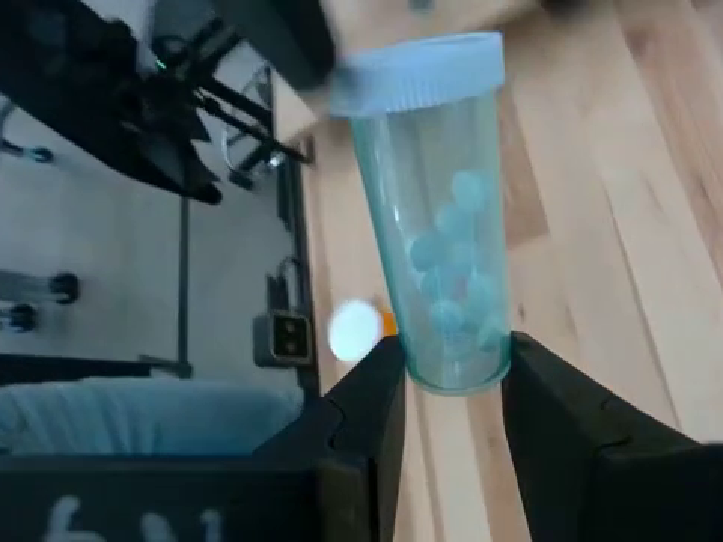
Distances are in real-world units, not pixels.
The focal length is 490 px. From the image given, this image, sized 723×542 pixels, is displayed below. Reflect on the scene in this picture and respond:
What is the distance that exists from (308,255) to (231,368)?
1442 millimetres

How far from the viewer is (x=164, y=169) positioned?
1.578m

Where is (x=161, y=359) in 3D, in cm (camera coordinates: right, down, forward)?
(-83.6, 37.2, 212.4)

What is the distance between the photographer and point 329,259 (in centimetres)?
47.1

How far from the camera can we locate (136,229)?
8.274 feet

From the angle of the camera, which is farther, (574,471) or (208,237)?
(208,237)

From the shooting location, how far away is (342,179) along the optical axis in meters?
0.484

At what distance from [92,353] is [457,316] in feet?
9.207

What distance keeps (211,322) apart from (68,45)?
4.724ft

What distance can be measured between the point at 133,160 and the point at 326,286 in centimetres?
128.2

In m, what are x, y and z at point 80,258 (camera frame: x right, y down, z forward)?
(-1.566, -0.071, 2.854)

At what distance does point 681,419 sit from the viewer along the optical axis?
0.263m

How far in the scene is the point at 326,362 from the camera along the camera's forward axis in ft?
1.460

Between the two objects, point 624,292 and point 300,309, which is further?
point 300,309

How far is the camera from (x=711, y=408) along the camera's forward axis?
0.255 meters

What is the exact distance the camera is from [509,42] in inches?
15.46
